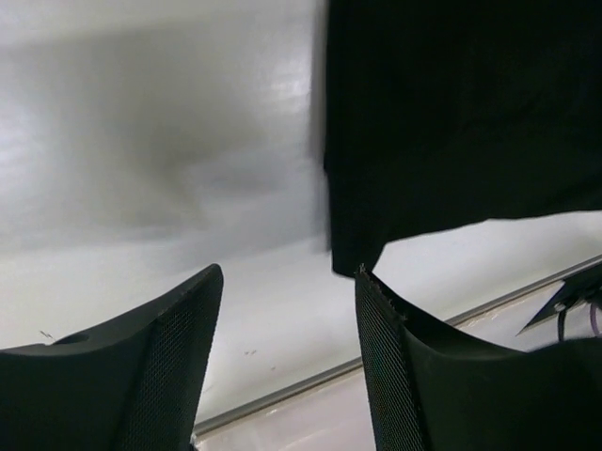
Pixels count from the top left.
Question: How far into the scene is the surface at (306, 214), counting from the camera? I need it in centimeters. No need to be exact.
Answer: 18 cm.

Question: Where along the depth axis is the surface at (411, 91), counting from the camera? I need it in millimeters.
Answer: 147 mm.

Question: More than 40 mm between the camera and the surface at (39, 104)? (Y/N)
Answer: Y.

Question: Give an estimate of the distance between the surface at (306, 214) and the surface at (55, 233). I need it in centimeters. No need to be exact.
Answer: 10 cm.

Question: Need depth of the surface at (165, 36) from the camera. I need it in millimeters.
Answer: 105 mm.

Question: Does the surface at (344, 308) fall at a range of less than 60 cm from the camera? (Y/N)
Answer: Y.

